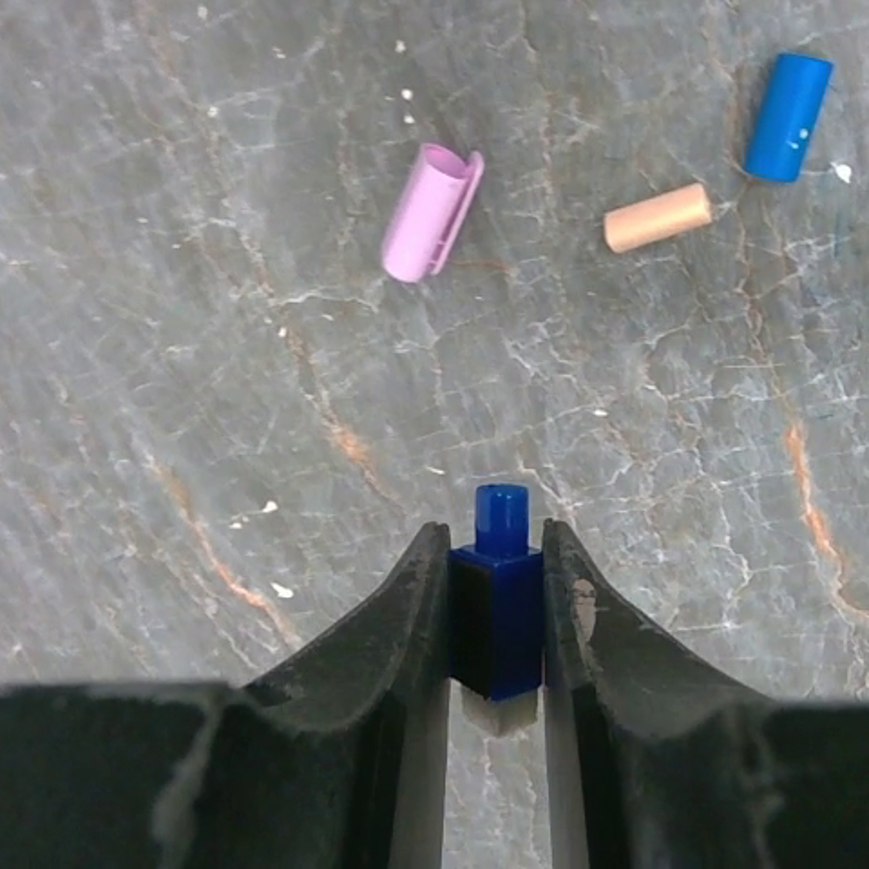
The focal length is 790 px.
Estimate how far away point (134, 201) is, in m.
0.290
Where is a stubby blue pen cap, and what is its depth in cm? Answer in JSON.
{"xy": [802, 73], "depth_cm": 19.9}
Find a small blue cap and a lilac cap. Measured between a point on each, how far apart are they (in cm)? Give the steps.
Small blue cap: pixel (498, 496), depth ≈ 12.8 cm
Lilac cap: pixel (446, 180), depth ≈ 23.1 cm
Difference across the image ≈ 8.7 cm
Depth difference = 23.1 − 12.8 = 10.3 cm
Straight-line distance = √(difference across the image² + depth difference²) = √(8.7² + 10.3²) = 13.5 cm
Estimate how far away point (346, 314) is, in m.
0.286
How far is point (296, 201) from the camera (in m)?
0.271
